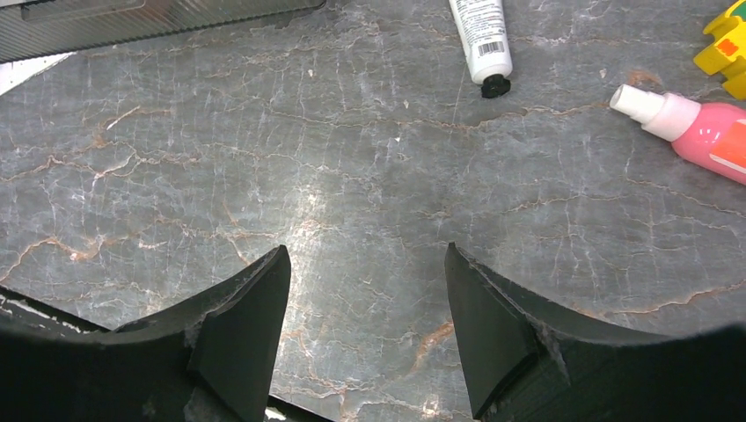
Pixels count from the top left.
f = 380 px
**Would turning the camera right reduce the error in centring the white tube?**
yes

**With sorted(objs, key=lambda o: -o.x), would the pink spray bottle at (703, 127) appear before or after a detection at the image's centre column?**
before

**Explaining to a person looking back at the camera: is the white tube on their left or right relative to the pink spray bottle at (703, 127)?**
right

